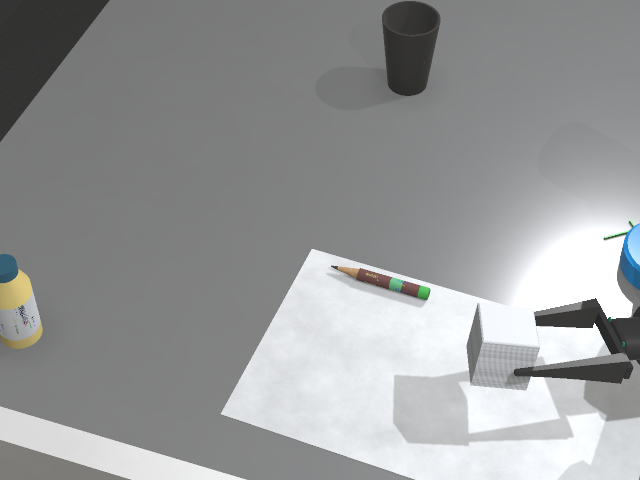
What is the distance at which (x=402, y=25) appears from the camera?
164.8 cm

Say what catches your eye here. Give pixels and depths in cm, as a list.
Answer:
- marker (386, 282): 141.6 cm

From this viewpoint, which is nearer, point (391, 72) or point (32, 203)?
point (32, 203)

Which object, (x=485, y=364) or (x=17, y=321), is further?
(x=17, y=321)

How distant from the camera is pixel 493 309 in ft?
3.753

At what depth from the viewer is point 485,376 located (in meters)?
1.138

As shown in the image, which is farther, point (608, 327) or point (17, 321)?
point (17, 321)

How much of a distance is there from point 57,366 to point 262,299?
0.794 ft

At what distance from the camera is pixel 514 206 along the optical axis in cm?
151.9

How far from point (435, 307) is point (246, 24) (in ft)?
1.918

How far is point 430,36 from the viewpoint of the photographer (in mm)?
1588

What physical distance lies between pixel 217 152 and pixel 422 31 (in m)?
0.323

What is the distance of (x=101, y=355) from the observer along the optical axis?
4.467 ft

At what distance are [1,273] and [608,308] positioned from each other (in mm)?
675

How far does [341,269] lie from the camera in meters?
1.434

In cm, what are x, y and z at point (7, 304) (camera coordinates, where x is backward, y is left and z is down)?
(-131.3, 33.3, 6.9)

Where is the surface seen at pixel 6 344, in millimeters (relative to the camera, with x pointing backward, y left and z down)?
(-1368, 349, 116)

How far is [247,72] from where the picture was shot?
66.89 inches
